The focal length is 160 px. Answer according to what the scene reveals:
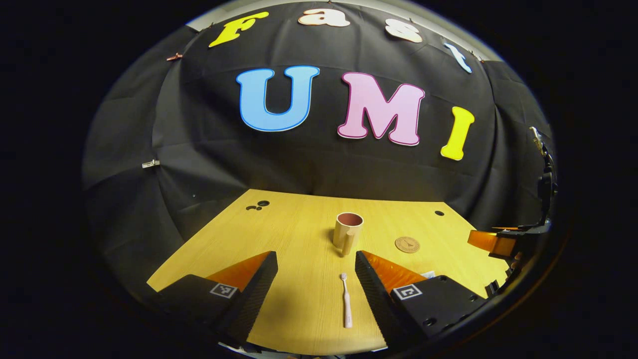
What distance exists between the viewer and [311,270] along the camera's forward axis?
0.321 meters

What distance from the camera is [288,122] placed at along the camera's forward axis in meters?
0.533

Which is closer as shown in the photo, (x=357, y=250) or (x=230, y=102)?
(x=357, y=250)

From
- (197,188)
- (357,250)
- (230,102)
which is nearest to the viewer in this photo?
(357,250)

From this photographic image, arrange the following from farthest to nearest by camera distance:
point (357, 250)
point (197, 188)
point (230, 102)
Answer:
point (197, 188) → point (230, 102) → point (357, 250)

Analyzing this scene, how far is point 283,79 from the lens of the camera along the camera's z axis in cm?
44.4

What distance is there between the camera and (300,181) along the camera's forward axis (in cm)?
68.3

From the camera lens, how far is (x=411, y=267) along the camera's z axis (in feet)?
1.026

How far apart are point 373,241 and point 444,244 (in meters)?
0.268

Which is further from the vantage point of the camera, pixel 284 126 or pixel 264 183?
pixel 264 183

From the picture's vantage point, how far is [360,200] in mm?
705

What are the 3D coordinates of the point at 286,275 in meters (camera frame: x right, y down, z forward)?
(-0.073, 0.236, 0.299)

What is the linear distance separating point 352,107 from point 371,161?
254mm

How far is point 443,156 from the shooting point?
57.1 cm

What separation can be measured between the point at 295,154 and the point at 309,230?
0.329 meters

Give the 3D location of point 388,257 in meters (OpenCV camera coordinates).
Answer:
(0.190, 0.229, 0.364)

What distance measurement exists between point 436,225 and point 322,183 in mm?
529

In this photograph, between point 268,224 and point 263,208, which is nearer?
point 268,224

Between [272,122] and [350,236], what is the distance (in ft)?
1.623

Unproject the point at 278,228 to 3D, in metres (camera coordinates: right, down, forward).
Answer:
(-0.128, 0.159, 0.473)

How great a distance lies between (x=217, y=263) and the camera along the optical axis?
0.944ft

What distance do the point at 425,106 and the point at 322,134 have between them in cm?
45.0

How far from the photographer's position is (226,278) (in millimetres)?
83
